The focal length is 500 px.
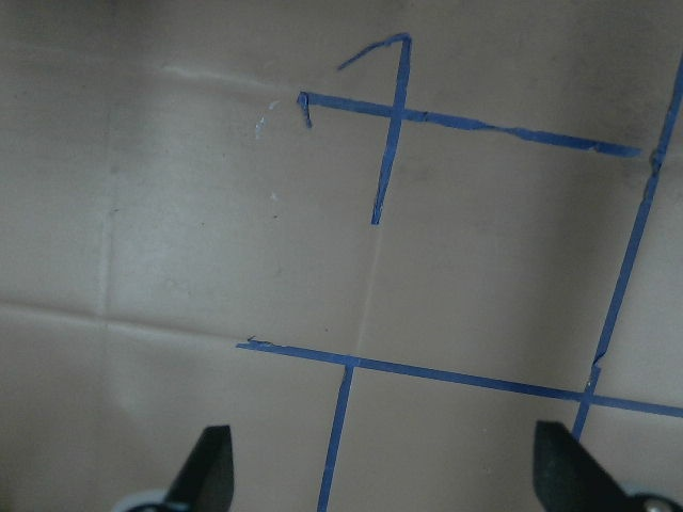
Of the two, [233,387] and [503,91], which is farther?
[233,387]

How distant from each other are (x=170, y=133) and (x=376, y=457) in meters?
0.379

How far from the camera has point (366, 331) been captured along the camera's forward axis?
1.598 feet

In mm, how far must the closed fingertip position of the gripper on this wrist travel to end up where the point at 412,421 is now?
370

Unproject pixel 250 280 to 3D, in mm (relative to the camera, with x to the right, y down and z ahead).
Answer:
(-90, 23, 477)

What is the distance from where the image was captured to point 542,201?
45.6 centimetres

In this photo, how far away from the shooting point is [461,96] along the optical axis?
1.433 feet

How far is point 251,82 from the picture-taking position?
43.7 centimetres

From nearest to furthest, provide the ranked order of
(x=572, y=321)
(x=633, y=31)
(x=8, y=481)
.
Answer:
(x=633, y=31)
(x=572, y=321)
(x=8, y=481)

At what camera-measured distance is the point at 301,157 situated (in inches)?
17.74

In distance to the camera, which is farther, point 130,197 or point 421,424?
point 421,424

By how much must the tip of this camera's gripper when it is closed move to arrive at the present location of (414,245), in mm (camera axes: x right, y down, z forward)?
(55, -67, 307)

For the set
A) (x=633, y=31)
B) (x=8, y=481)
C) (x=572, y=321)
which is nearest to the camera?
(x=633, y=31)

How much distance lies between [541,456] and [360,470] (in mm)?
420

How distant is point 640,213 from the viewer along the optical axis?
1.500 feet

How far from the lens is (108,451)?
1.713ft

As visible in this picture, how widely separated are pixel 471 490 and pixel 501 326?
0.185m

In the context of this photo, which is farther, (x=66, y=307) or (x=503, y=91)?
(x=66, y=307)

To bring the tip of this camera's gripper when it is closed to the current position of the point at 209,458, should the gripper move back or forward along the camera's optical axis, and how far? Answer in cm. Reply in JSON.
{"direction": "back", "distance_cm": 3.5}

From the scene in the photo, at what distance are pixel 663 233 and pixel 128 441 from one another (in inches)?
22.38

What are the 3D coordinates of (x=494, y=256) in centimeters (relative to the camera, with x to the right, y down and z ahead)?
(14.2, 0.0, 46.8)

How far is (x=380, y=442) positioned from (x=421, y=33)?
0.395 metres

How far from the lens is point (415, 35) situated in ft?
1.398

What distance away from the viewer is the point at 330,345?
1.610 feet

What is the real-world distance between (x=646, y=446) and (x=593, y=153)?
1.018 ft

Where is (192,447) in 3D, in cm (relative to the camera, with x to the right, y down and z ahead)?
(-15.8, 20.1, 51.9)

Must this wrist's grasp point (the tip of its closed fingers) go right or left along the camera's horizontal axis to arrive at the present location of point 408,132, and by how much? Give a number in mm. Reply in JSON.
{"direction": "right", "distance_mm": 46}
